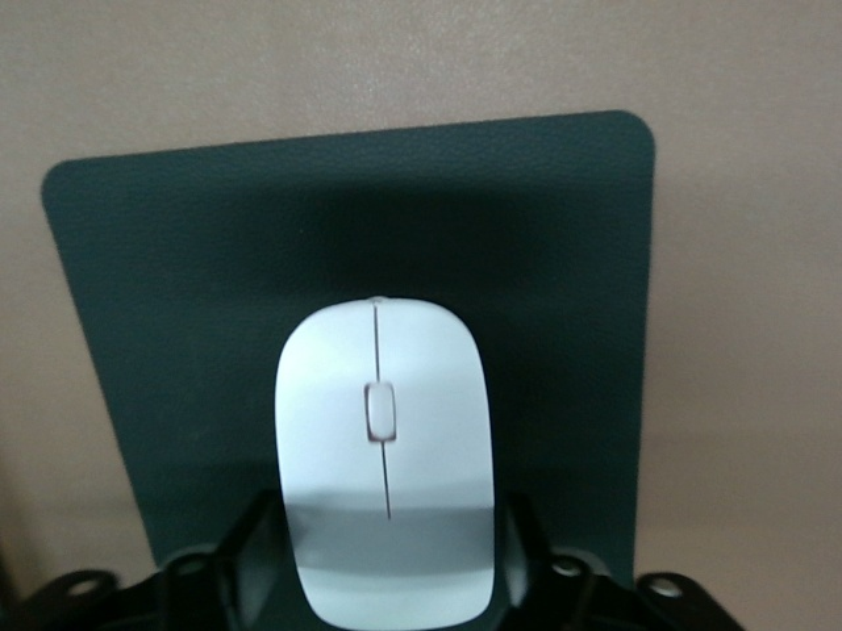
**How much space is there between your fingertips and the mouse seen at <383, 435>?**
4.1 cm

